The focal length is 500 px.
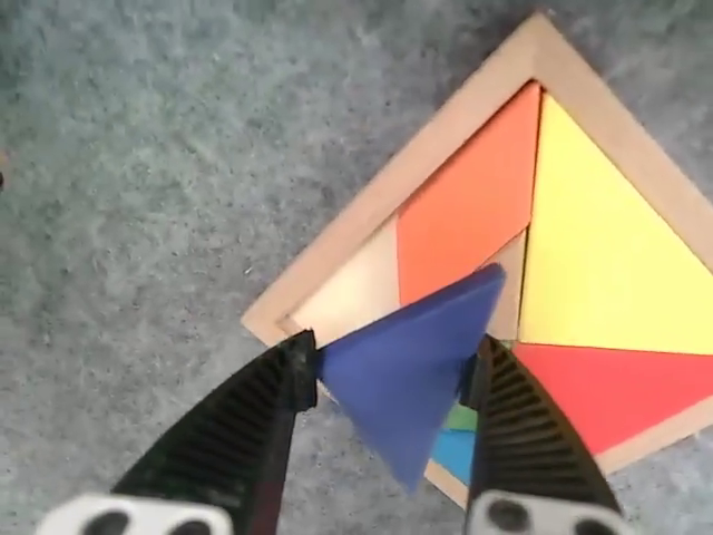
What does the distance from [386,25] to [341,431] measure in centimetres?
14.8

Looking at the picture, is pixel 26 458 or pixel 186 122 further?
pixel 26 458

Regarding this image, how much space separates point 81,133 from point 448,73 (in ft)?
0.354

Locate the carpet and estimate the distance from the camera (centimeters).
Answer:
(135, 167), 15.4 centimeters

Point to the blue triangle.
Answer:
(407, 373)

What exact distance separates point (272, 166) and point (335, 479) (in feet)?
0.451

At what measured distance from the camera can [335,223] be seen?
15.5 cm

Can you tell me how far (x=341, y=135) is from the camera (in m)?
0.146

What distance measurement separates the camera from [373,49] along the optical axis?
0.442ft

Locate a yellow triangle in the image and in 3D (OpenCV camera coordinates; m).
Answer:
[602,256], at (0.072, -0.001, 0.146)

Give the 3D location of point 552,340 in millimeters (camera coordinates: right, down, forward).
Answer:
(64, 25, 161)

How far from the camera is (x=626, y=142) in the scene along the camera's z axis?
136mm

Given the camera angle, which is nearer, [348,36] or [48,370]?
[348,36]

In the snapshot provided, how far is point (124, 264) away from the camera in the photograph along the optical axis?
0.567 feet

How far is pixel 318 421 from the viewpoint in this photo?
20.1cm

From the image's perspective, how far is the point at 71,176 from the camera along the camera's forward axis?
0.518 ft

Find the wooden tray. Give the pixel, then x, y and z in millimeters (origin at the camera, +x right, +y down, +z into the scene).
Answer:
[446, 127], at (26, -37, 138)

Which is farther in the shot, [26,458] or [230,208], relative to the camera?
[26,458]

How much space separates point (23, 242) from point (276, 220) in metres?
0.089

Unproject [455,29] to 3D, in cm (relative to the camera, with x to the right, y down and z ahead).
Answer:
(2.7, -6.0, 13.1)

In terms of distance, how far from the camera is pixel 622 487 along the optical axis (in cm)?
19.9
